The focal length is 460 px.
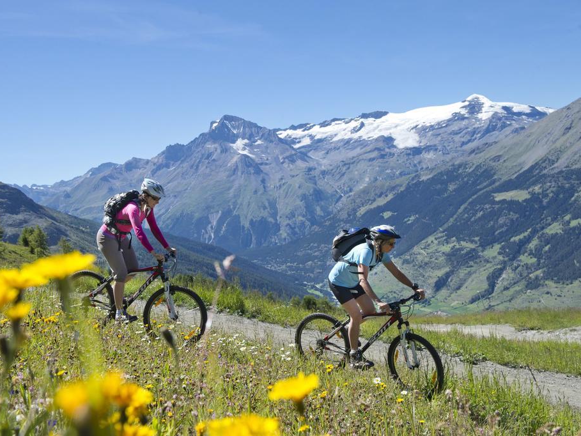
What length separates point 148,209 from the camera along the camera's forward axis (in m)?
9.00

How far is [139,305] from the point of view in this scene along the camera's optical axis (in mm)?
14323

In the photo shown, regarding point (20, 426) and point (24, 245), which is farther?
point (24, 245)

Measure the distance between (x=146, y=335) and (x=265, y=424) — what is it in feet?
19.5

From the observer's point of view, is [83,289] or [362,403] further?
[83,289]

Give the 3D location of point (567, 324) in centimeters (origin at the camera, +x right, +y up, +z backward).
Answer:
(1446, -557, -2437)

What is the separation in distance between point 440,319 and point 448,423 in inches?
1072

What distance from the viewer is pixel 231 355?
268 inches

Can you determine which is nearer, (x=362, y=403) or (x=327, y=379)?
(x=362, y=403)

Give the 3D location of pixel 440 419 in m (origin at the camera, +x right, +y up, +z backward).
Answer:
(1.45, -1.95, -4.49)

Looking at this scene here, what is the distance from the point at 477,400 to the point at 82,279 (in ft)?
28.4

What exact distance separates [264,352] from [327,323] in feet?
9.68

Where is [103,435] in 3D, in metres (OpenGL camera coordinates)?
(-0.35, -0.41, -0.86)

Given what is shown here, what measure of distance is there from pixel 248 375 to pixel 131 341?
2.44m

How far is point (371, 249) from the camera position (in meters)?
8.09

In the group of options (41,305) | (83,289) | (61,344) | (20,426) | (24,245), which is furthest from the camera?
(24,245)

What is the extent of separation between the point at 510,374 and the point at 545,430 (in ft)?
34.3

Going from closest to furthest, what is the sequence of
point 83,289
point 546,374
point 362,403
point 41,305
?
point 362,403 → point 41,305 → point 83,289 → point 546,374

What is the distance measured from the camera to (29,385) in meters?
2.76

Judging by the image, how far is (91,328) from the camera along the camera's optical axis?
2164 mm

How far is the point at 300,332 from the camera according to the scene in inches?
367

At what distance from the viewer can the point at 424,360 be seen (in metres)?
7.57

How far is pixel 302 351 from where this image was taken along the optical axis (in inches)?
286
